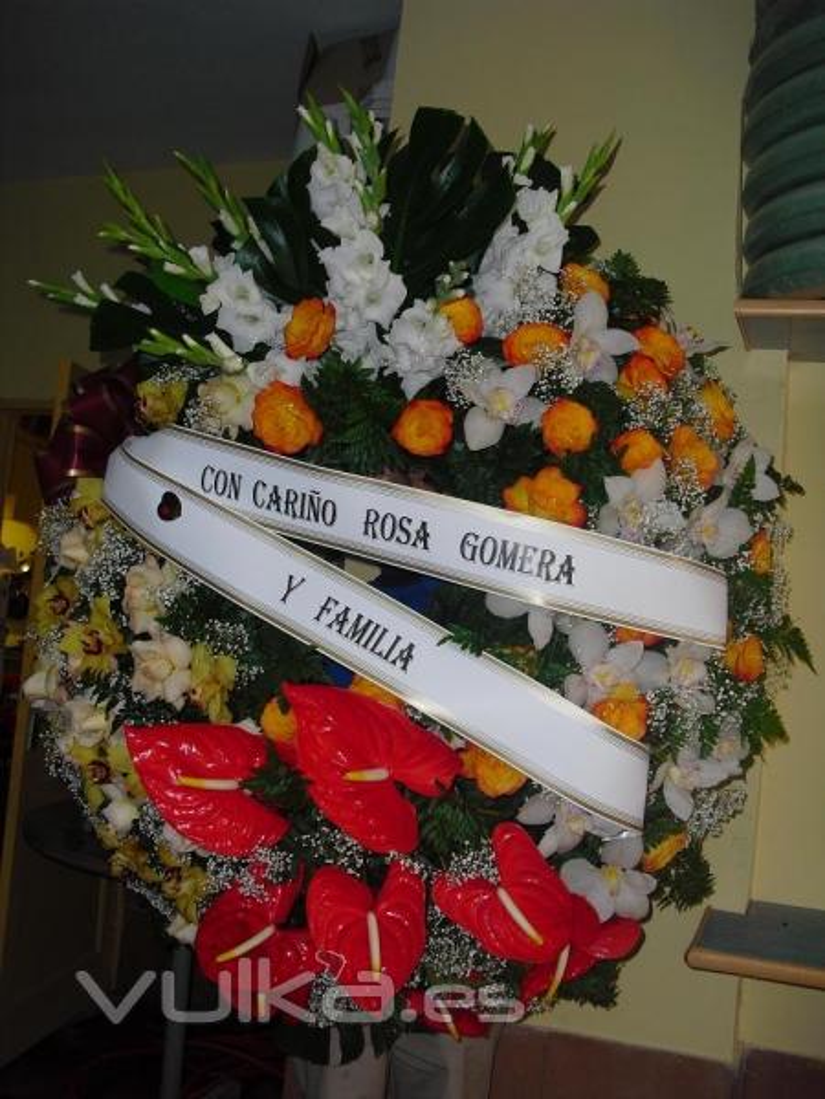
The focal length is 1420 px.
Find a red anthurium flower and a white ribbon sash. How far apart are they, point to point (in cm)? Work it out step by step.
Red anthurium flower: at (367, 764), depth ≈ 140.0 cm
White ribbon sash: at (453, 537), depth ≈ 143.2 cm
Offset in the image plane ≈ 24.1 cm
Depth offset = 143.2 - 140.0 = 3.2 cm
Distance = √(offset in the image plane² + depth offset²) = √(24.1² + 3.2²) = 24.3 cm
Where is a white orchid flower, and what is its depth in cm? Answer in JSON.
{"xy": [609, 889], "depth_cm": 149.9}
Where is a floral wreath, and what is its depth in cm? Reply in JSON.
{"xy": [459, 407], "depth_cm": 149.7}
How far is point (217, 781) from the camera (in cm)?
145.9
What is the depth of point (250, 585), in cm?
147.4
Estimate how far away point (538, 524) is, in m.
1.419
